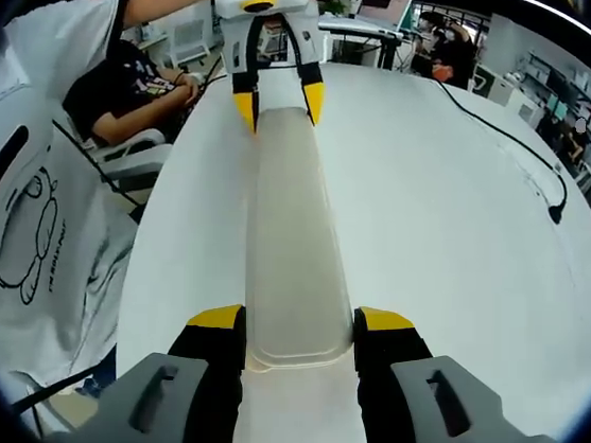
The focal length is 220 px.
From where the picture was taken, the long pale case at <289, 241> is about 126 millimetres away.
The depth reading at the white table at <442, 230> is 178 millimetres.
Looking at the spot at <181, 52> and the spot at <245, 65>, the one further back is the spot at <181, 52>.
